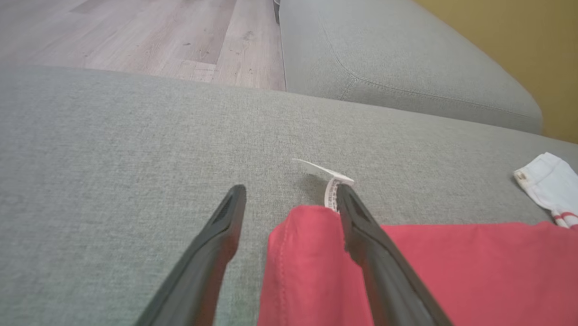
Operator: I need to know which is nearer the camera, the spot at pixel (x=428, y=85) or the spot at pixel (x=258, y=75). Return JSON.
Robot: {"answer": "spot at pixel (x=428, y=85)"}
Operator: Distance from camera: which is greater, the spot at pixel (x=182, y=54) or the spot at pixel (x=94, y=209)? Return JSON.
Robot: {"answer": "spot at pixel (x=182, y=54)"}
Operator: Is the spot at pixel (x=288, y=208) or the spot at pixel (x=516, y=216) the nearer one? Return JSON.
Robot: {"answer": "spot at pixel (x=288, y=208)"}
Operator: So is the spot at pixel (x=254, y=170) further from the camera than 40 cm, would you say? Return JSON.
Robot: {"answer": false}
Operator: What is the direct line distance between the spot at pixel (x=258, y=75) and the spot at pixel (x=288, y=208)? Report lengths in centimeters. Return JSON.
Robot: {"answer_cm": 93.5}
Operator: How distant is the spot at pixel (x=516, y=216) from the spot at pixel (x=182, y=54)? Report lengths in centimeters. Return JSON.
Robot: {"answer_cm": 112.0}
